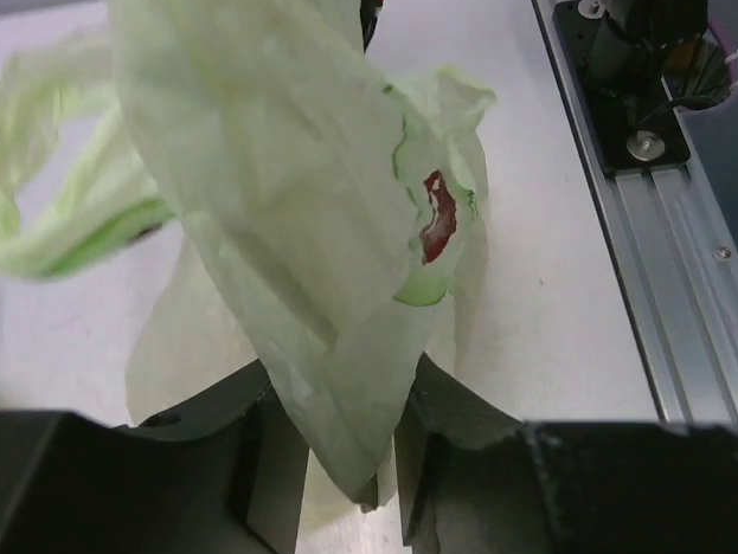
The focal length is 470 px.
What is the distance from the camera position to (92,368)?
1.227 ft

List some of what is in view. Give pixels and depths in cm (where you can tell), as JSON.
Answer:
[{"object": "red fruit", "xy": [438, 219]}, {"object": "metal rail", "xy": [667, 255], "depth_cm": 36.0}]

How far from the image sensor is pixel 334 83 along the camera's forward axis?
0.087 m

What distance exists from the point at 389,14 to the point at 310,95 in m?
0.473

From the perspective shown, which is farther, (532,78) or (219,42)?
(532,78)

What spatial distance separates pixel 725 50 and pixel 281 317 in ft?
1.726

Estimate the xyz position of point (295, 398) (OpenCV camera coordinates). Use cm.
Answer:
(-1.4, 2.2, 8.6)

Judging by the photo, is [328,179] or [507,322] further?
[507,322]

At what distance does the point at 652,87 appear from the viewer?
1.309 ft

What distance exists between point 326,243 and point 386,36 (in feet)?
1.510

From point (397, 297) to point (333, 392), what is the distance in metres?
0.025

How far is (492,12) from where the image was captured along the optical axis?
47.4 centimetres

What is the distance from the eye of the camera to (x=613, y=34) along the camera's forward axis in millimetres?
365

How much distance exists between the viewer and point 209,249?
3.08 inches

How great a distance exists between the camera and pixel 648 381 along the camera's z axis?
330mm

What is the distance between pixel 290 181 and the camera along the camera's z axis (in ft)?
0.260

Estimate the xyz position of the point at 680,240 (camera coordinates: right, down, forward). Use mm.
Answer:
(245, -28, 363)
